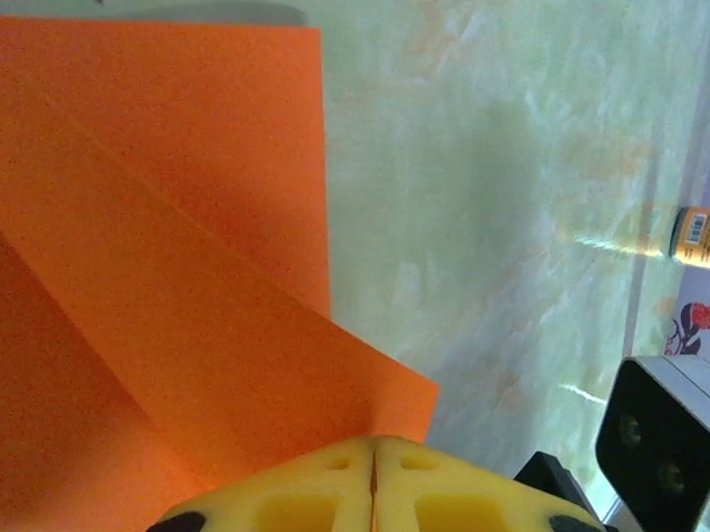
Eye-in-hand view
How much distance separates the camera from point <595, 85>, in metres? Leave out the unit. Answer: 0.233
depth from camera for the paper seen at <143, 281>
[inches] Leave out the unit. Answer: 3.3
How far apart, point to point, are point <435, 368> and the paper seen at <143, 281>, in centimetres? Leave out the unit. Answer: 12.0
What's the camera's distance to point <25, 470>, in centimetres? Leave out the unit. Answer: 7.9
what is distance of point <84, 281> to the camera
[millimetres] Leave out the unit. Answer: 78
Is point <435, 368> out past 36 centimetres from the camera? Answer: no
